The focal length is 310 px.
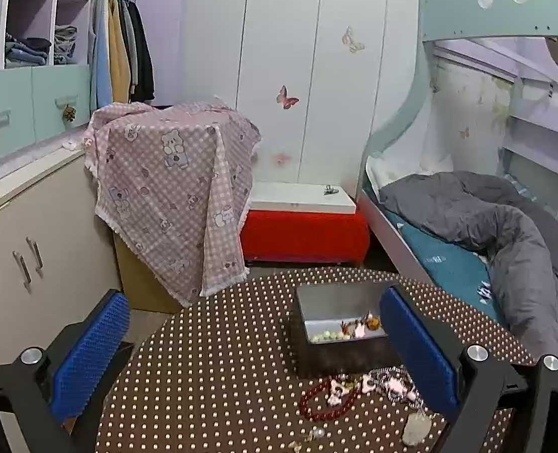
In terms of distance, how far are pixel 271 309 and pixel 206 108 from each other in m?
1.158

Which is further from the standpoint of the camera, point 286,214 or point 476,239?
point 286,214

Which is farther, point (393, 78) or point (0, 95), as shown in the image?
point (393, 78)

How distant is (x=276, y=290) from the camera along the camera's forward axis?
459 millimetres

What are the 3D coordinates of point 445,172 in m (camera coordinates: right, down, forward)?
(0.961, -0.289, 1.582)

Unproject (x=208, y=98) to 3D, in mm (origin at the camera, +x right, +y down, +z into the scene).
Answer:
(-377, -690, 1548)

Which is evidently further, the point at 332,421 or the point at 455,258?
the point at 455,258

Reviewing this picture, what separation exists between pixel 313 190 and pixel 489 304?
44.14 inches

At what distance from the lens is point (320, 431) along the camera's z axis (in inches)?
10.20

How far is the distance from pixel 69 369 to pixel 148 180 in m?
1.030

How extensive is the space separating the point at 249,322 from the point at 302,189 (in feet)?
4.549

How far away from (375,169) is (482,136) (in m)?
0.926

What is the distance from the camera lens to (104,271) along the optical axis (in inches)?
42.16

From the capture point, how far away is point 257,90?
155.9 centimetres

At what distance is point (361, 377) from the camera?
12.70 inches

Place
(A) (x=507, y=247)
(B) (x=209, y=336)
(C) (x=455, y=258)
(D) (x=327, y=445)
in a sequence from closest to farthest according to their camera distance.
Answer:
(D) (x=327, y=445) → (B) (x=209, y=336) → (A) (x=507, y=247) → (C) (x=455, y=258)

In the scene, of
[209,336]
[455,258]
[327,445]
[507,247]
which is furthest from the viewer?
[455,258]

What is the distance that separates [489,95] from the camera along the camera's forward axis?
5.333ft

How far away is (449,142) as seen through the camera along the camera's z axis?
1.767 m

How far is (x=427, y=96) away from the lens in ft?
5.336

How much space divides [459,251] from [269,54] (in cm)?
134.0

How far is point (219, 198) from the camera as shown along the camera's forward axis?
39.09 inches

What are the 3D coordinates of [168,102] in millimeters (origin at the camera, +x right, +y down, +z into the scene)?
(-573, -645, 1454)
